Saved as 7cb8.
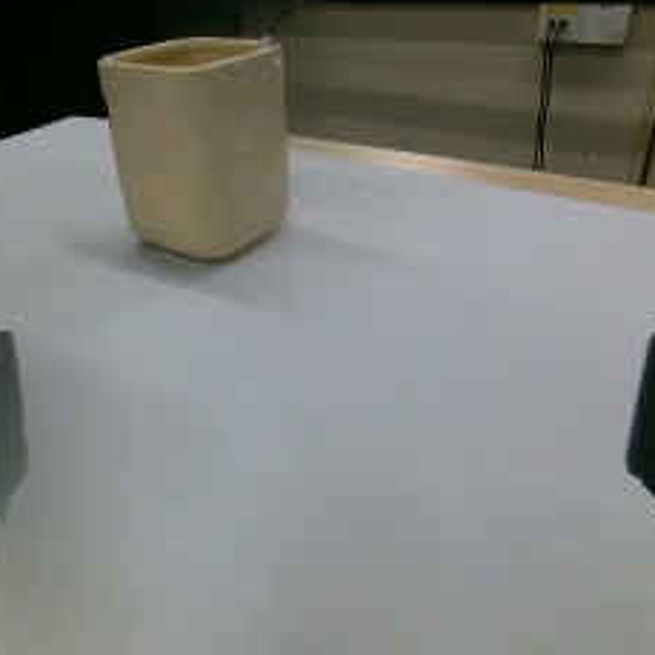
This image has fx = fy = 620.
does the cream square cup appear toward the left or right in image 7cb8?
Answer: left
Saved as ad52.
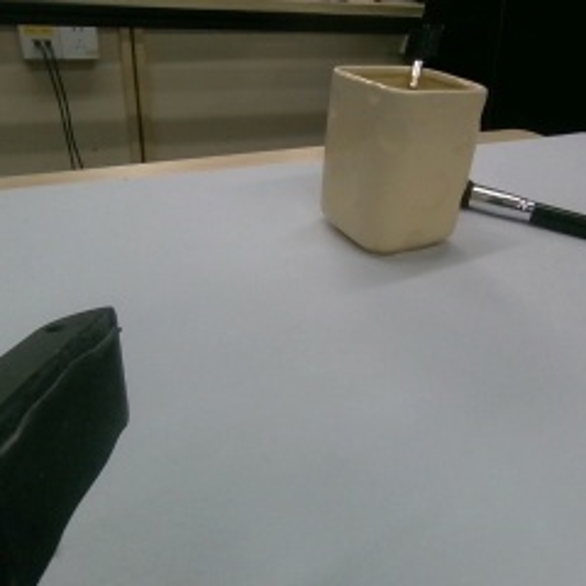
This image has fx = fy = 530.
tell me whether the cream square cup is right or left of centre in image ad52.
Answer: right
